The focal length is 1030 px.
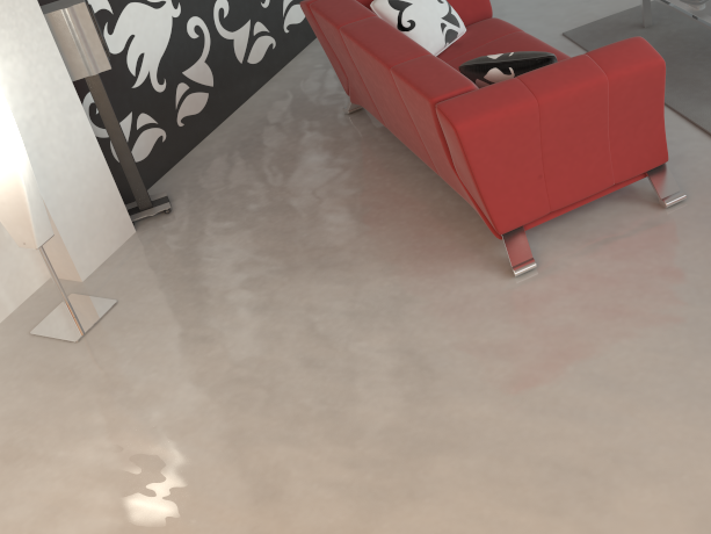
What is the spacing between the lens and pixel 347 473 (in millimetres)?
3397

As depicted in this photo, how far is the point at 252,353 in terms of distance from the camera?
4041 millimetres

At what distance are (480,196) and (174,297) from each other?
1436mm

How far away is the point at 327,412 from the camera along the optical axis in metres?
3.66

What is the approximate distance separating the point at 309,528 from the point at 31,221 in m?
1.79

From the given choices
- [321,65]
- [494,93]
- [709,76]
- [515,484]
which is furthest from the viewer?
[321,65]

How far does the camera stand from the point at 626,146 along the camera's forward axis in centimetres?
407

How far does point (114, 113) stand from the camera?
483 cm

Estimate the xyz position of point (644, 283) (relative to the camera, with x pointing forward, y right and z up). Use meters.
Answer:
(3.80, 1.08, -0.06)

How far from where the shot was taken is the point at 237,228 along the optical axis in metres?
4.84

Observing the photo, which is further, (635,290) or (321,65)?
(321,65)

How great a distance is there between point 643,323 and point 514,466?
777 millimetres

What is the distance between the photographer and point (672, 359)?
3.45 metres

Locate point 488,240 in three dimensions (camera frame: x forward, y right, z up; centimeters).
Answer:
(427, 56, 11)

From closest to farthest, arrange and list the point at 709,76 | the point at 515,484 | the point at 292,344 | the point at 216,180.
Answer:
the point at 515,484 → the point at 292,344 → the point at 709,76 → the point at 216,180

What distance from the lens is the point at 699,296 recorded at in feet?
12.0

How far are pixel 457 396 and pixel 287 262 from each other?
124 cm

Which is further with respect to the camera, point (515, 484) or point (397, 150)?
point (397, 150)

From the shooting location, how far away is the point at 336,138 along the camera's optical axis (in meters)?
5.34

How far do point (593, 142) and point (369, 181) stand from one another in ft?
4.16

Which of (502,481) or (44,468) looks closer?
(502,481)

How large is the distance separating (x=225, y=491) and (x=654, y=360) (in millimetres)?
1505

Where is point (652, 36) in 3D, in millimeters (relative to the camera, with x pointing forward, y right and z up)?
(5431, 1602, 1243)
